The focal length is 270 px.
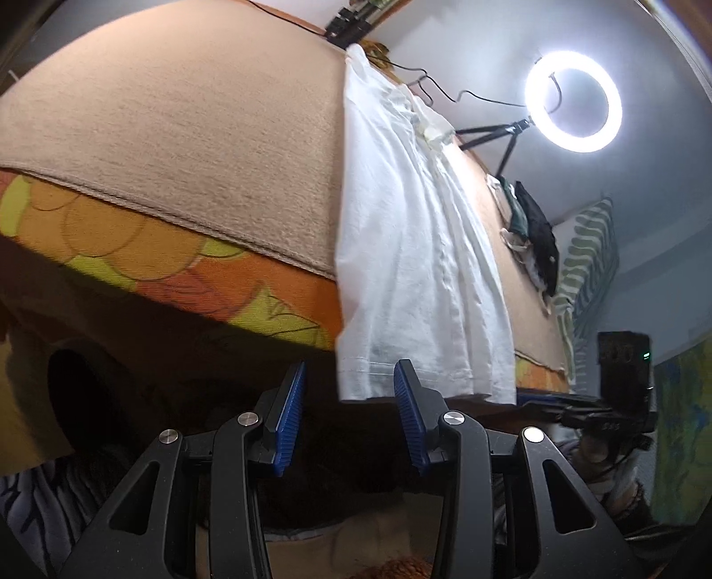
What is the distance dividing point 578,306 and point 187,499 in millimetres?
1101

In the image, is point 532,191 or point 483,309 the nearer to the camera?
point 483,309

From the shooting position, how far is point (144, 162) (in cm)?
9.2

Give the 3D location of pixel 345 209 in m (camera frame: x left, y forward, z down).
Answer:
(0.002, 0.161, -0.050)

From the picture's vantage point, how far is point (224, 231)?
110 mm

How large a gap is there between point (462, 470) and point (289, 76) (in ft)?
0.959

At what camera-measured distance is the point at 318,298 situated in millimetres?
130

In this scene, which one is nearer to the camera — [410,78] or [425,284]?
[425,284]

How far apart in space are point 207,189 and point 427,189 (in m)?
0.208

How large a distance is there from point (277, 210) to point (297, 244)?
0.021m

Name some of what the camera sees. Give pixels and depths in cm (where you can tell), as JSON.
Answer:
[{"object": "beige blanket", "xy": [178, 134], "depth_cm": 10.8}, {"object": "ring light", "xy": [573, 100]}, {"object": "striped pillow", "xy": [587, 250]}, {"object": "white garment", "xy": [413, 250], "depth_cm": 19.1}]

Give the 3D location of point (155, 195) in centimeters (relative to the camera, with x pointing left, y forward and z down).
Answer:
(8.4, 9.2, -4.2)

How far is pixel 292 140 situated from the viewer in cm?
16.0

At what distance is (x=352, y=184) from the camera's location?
0.171 m

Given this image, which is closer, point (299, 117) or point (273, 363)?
point (273, 363)

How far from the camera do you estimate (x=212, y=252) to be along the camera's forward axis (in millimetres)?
103

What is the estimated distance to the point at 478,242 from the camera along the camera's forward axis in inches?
10.45

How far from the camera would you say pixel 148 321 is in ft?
0.298
